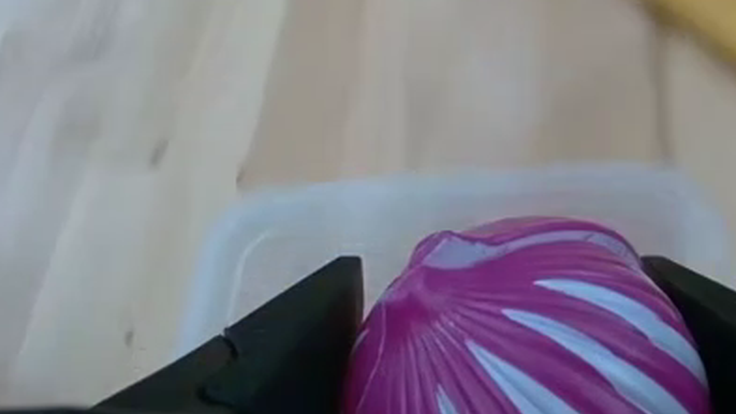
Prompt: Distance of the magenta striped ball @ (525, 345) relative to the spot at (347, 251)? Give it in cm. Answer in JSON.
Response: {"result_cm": 19.0}

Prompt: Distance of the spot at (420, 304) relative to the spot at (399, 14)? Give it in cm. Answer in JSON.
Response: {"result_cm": 24.8}

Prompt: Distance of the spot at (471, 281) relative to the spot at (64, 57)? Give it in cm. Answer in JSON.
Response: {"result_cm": 35.8}

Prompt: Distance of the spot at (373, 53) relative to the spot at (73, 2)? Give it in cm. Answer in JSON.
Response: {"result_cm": 20.9}

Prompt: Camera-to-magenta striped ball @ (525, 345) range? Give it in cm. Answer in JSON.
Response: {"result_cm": 7.6}

